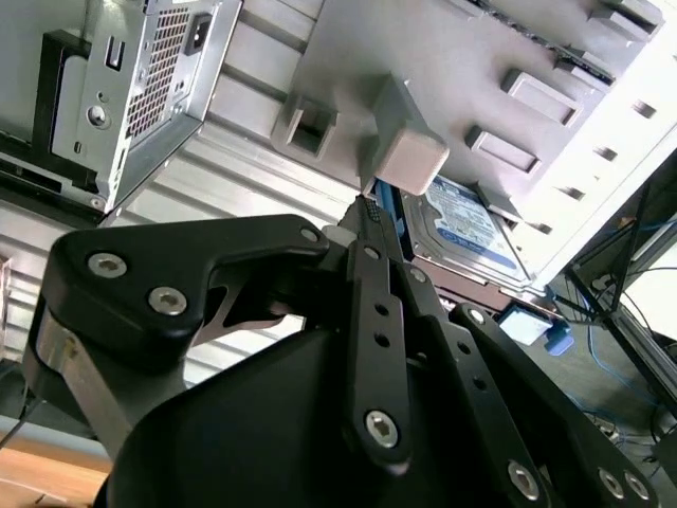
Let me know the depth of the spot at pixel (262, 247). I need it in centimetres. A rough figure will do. around 10 centimetres
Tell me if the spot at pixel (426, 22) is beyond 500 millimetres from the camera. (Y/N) N
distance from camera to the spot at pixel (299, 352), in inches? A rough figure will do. around 3 inches
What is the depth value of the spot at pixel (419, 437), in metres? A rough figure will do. around 0.07 metres
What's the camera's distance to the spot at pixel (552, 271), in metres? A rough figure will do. around 0.41 metres
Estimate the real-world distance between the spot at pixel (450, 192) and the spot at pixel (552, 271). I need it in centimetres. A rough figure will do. around 17 centimetres
